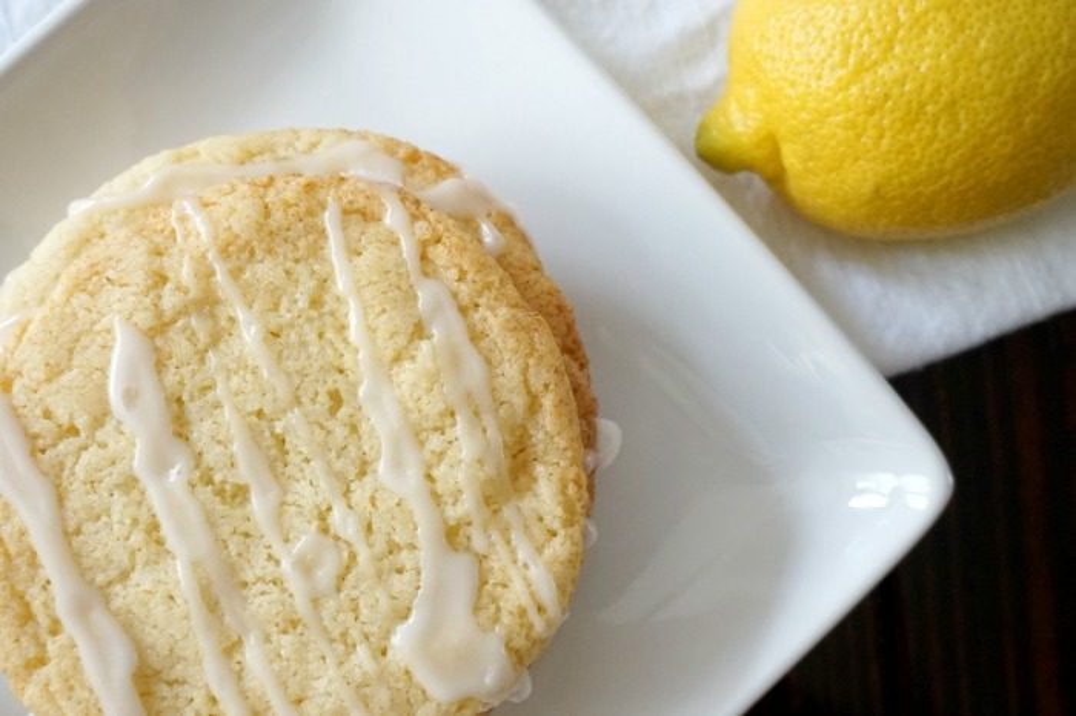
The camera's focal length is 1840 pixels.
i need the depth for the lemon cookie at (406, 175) approx. 24 cm
